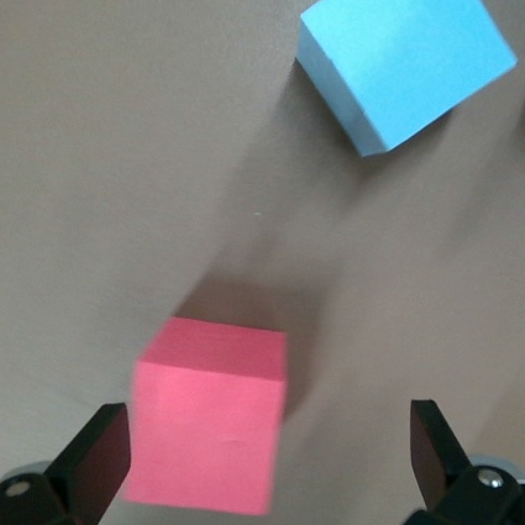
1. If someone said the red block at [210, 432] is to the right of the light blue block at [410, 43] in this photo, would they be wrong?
yes
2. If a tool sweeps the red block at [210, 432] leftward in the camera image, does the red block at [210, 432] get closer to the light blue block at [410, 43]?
no
